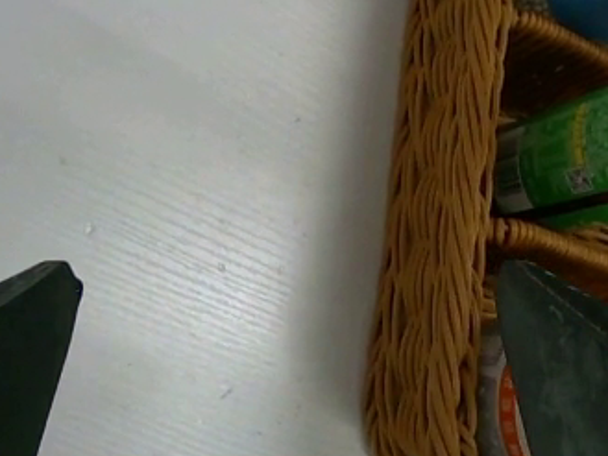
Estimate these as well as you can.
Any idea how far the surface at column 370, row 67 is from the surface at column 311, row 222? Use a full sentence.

The distance of the surface at column 370, row 67 from the surface at column 311, row 222 is about 7.7 cm.

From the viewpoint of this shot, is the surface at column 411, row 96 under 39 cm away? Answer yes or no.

Yes

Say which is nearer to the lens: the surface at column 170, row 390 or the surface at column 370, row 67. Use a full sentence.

Between the surface at column 170, row 390 and the surface at column 370, row 67, the one closer to the camera is the surface at column 170, row 390.

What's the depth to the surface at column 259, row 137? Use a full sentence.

The depth of the surface at column 259, row 137 is 28.3 cm.

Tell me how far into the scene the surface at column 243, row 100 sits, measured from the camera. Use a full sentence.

The camera is separated from the surface at column 243, row 100 by 28.2 cm.

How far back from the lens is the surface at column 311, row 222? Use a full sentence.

The surface at column 311, row 222 appears at a camera distance of 28.8 cm.

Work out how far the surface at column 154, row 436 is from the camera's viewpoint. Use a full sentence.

Measured from the camera, the surface at column 154, row 436 is 24.8 cm away.

